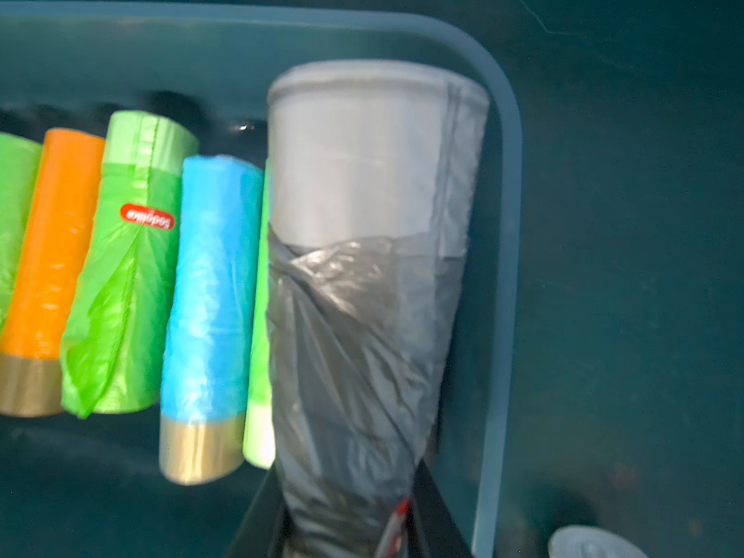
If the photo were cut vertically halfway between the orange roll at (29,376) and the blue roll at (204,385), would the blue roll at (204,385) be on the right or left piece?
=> Right.
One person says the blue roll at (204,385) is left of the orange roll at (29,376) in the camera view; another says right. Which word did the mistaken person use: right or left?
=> Left.
